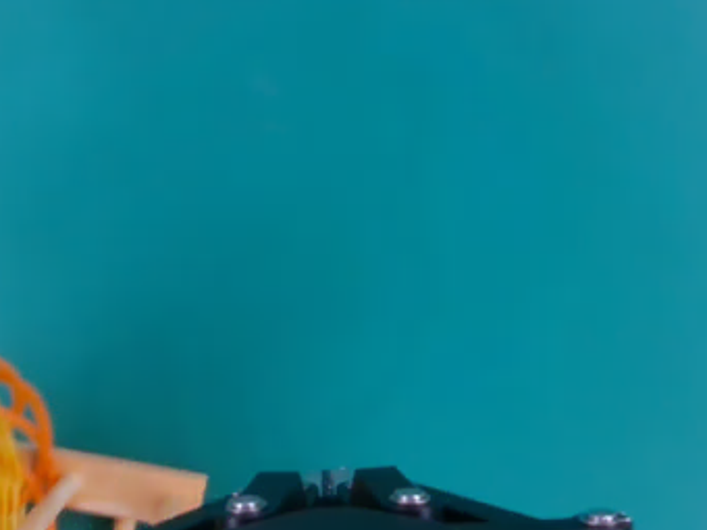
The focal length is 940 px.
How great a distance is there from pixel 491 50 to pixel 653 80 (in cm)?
7.5

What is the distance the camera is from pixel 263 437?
42.0 cm

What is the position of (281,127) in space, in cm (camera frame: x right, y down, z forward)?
(-3.2, -6.1, 41.5)

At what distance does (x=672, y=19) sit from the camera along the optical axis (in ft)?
1.402

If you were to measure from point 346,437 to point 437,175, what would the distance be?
0.125 m

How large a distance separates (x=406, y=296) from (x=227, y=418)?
0.097m

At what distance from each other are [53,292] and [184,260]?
5.8 cm

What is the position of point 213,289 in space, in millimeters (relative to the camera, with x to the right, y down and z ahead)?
(-62, 11, 416)

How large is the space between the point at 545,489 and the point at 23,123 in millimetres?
284

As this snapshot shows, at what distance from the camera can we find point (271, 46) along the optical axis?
413mm

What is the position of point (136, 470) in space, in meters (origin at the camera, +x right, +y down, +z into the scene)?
(-0.092, 0.087, 0.400)

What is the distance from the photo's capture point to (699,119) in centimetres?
43.0

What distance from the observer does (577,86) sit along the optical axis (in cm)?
42.5

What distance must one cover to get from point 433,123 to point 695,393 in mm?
172

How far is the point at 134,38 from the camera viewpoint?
40.8cm

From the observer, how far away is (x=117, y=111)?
409 millimetres

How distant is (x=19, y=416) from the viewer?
1.271 feet

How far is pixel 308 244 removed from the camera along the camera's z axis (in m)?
0.418
